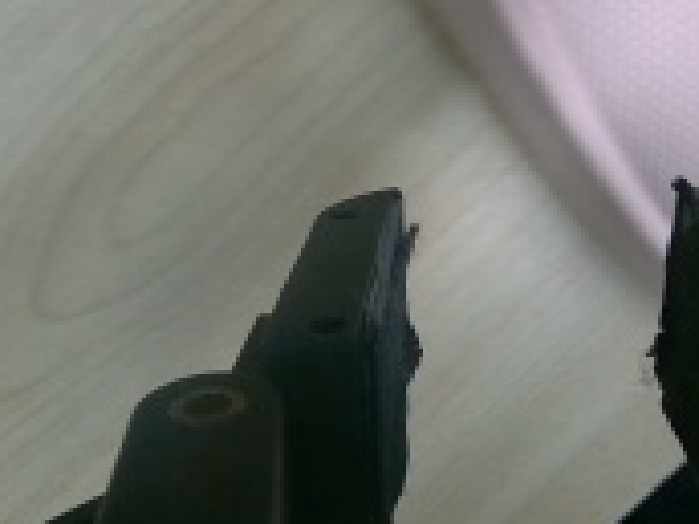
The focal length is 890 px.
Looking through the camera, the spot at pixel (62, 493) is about 20 cm away.
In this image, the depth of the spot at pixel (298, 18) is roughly 17 cm.
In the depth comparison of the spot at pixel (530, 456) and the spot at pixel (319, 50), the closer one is the spot at pixel (319, 50).
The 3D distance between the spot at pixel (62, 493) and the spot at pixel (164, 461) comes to 14 cm.
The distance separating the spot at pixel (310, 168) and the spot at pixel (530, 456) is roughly 8 cm.
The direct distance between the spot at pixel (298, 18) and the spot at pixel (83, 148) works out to 5 cm.
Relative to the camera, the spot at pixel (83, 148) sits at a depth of 18 cm.
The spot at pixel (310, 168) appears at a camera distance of 18 cm.
